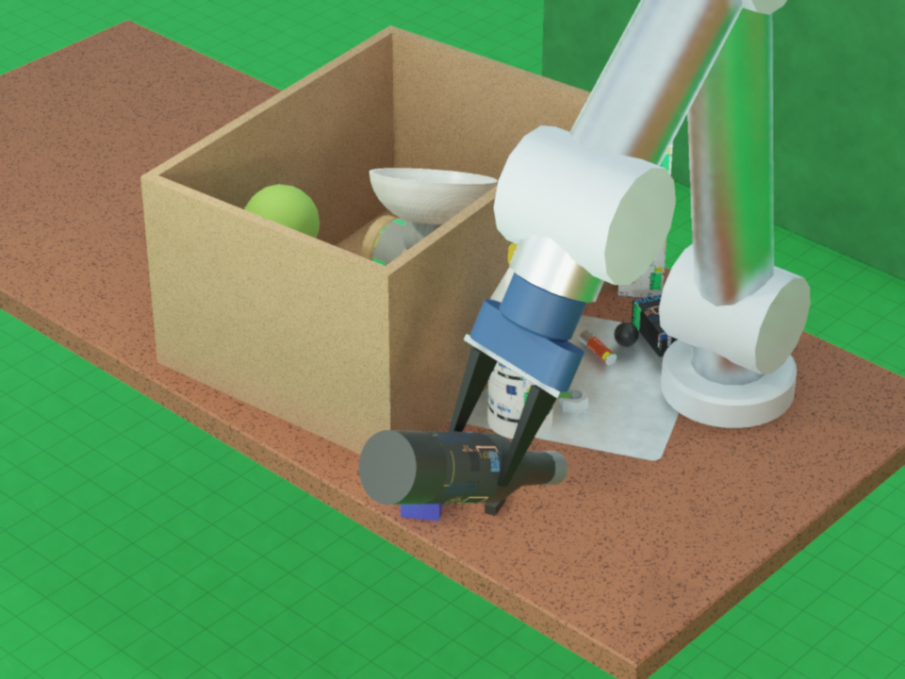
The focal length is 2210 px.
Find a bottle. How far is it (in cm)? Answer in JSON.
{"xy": [449, 468], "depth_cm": 178.7}
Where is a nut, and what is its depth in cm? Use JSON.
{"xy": [575, 401], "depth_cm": 218.2}
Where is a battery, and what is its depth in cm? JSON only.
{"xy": [598, 347], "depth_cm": 226.0}
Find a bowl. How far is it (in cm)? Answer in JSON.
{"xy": [428, 195], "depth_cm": 217.4}
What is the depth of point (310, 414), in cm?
215.0
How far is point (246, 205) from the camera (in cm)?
227.4
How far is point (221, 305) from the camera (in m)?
2.153
